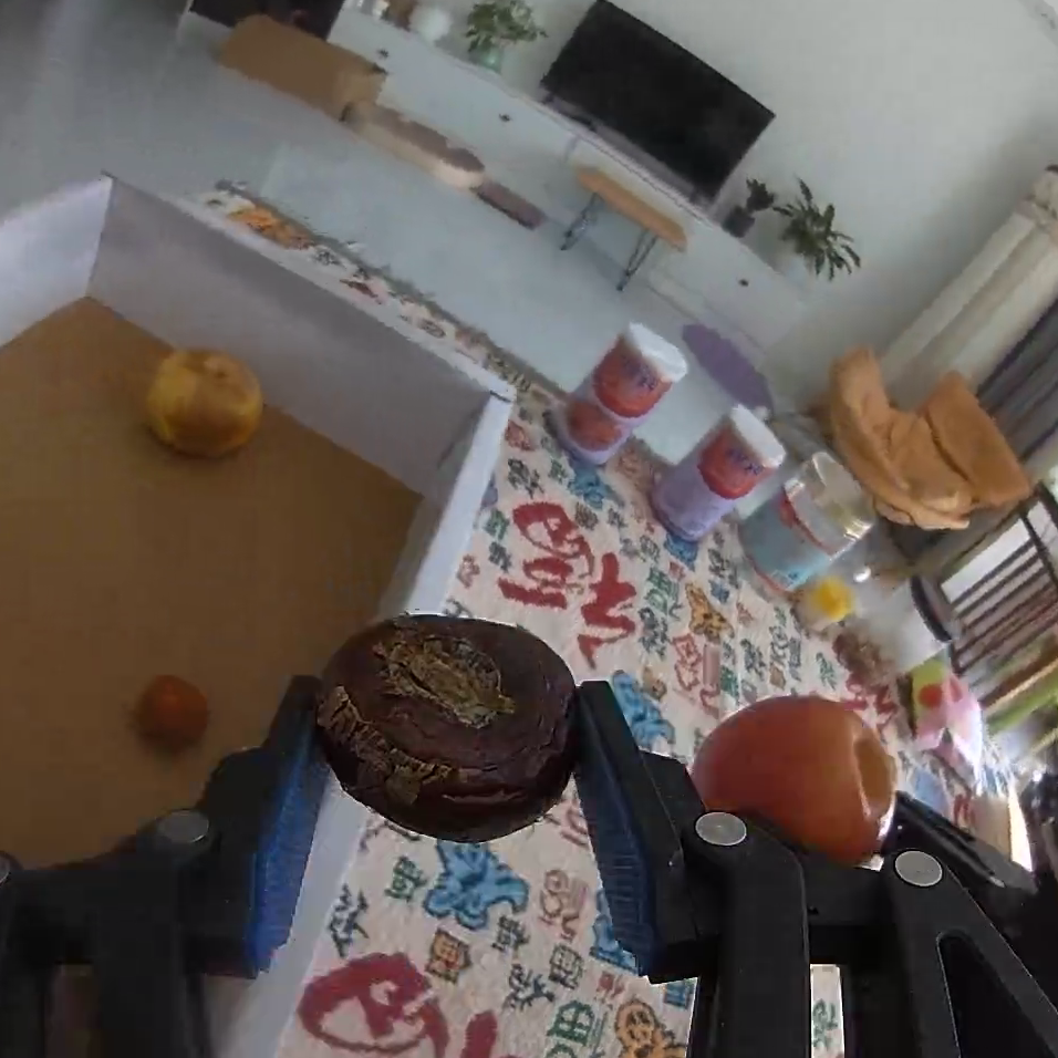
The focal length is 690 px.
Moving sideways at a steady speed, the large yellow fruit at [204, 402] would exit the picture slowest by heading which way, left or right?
Right
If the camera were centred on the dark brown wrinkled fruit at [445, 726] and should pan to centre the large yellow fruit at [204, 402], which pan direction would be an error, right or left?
Right
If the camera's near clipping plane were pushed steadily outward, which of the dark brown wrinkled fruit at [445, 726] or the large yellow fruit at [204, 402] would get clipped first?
The dark brown wrinkled fruit
